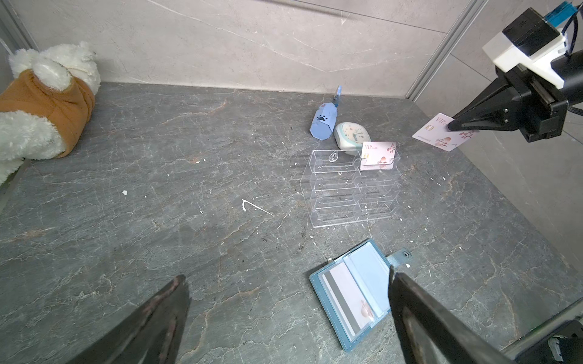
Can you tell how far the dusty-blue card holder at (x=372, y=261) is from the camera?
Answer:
About 37.3cm.
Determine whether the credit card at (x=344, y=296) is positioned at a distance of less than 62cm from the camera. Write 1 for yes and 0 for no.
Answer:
1
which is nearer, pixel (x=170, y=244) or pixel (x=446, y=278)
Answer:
Pixel (x=170, y=244).
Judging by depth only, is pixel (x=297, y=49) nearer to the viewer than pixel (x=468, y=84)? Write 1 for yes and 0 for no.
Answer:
1
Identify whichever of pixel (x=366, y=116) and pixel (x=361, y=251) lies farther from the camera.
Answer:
Pixel (x=366, y=116).
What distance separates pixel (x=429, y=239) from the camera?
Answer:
About 44.5cm.
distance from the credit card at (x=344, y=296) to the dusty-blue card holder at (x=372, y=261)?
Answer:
About 8.6cm.
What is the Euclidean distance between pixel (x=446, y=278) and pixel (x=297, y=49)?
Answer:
About 65.3cm.
